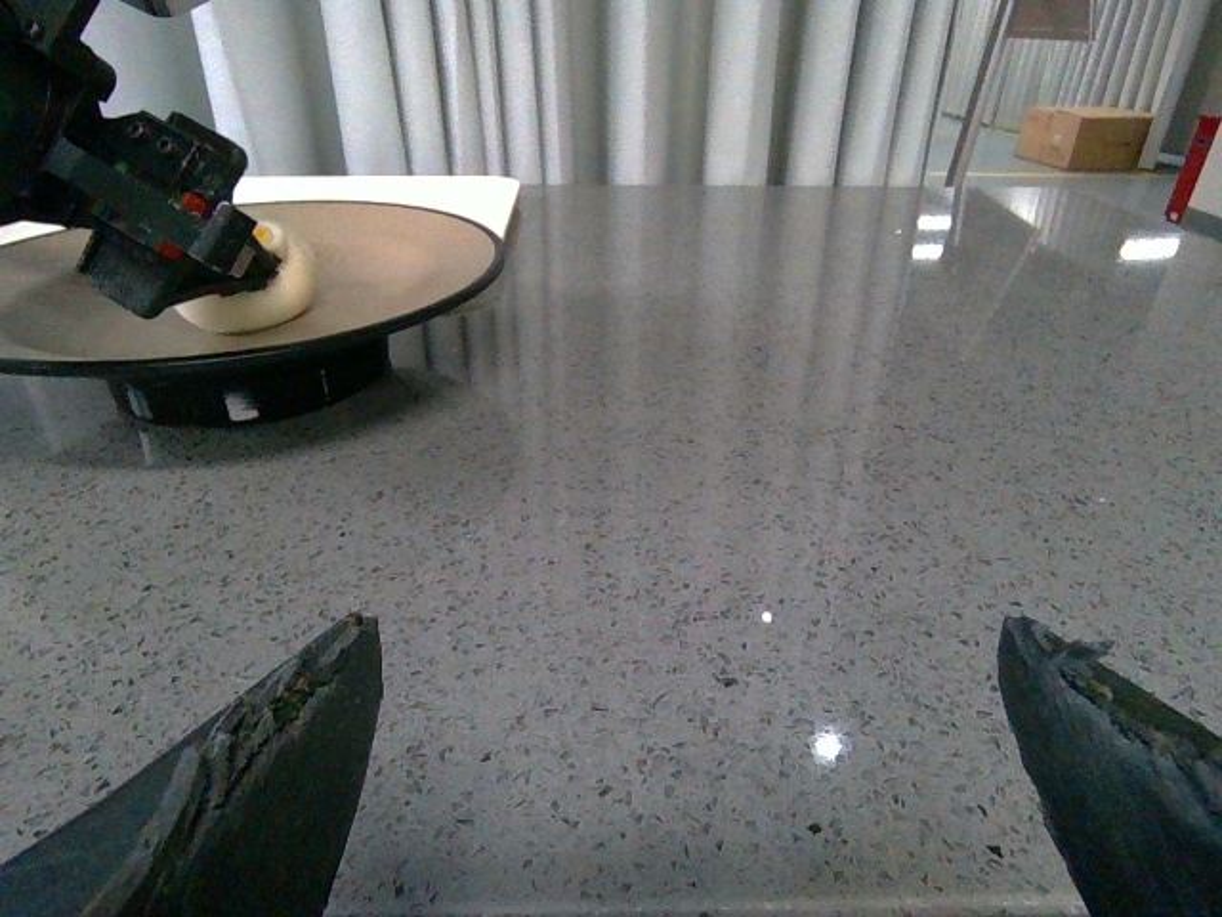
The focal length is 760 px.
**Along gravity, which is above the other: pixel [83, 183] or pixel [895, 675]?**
pixel [83, 183]

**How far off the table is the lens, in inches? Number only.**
5.3

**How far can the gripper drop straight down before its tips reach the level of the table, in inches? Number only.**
2.5

